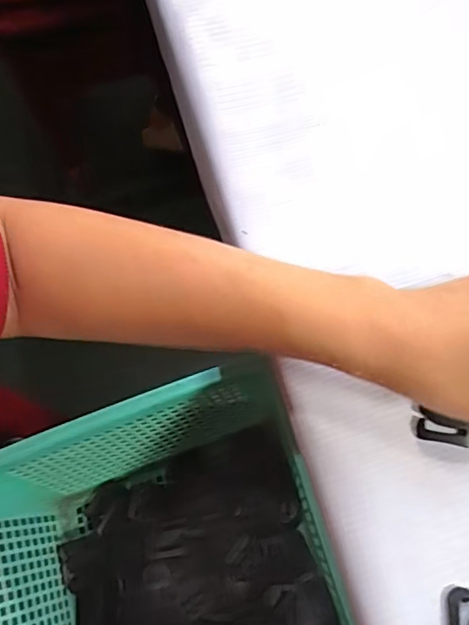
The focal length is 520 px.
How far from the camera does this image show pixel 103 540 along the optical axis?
0.433m

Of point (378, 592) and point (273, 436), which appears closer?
point (378, 592)

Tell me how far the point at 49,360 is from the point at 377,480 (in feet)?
1.142

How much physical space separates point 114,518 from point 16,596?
0.254 ft

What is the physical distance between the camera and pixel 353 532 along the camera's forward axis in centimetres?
25.9

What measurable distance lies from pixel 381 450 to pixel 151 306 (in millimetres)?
139

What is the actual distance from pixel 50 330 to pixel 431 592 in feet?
0.767

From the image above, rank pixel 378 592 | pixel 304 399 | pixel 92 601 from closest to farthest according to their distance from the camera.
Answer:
1. pixel 378 592
2. pixel 304 399
3. pixel 92 601

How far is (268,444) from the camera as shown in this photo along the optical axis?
43.1cm

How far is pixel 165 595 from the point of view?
0.403m

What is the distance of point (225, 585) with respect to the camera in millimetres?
400

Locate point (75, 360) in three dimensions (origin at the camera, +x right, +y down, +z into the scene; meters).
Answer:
(-0.143, 0.042, 0.518)

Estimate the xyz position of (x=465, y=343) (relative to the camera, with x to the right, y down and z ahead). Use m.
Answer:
(0.096, 0.013, 0.206)

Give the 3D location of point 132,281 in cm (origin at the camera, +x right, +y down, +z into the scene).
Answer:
(-4.5, -1.5, 25.1)

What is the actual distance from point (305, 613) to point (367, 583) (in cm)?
16.0

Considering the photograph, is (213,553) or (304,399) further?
(213,553)

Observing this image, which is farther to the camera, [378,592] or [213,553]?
[213,553]

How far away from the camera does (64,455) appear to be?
40.1cm

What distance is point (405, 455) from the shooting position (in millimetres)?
268

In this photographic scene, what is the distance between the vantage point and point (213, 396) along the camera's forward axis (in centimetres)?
39.5

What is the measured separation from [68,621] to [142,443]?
13.2cm

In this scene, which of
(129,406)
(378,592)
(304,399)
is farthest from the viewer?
(129,406)

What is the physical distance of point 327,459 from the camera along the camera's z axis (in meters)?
0.277
